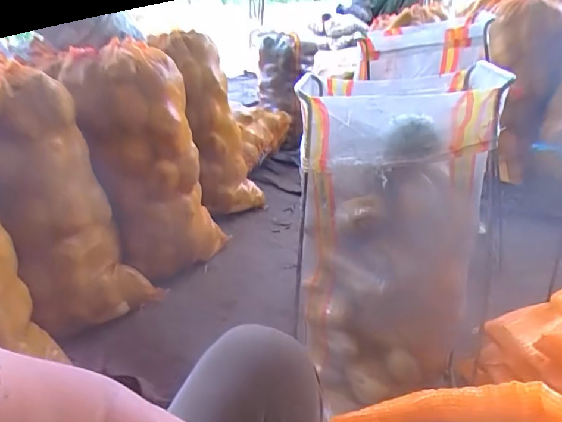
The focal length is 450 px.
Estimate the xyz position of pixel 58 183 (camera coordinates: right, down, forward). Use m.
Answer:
(-0.502, -0.062, 1.020)

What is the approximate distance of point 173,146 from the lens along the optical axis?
1253 millimetres

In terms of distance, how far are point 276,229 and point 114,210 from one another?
0.616 meters

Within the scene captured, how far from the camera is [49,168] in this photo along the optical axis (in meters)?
1.007

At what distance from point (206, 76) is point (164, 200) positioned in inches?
24.16

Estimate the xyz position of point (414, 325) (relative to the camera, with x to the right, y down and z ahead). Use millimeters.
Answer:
(214, 183, 726)

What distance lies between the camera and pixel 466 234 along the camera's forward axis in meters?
0.688

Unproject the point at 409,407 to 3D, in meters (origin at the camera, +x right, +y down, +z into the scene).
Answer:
(0.127, 0.193, 0.445)

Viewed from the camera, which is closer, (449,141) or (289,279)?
(449,141)

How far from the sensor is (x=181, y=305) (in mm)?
1293

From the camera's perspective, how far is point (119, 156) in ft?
4.020

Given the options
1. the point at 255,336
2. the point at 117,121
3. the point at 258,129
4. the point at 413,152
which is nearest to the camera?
the point at 255,336

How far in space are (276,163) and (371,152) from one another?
1.826 meters

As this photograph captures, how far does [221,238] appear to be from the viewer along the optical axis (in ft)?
5.046

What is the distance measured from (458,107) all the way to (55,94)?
85.6 cm

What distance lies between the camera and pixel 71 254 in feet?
3.459

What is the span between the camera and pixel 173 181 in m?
1.250

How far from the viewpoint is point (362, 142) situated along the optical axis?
619 mm

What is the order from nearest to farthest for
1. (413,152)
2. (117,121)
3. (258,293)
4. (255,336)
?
(255,336), (413,152), (117,121), (258,293)

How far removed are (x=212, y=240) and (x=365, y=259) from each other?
86.9 cm

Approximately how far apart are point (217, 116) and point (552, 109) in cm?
134.0

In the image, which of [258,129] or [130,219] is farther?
[258,129]

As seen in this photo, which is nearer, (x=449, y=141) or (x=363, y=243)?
(x=449, y=141)
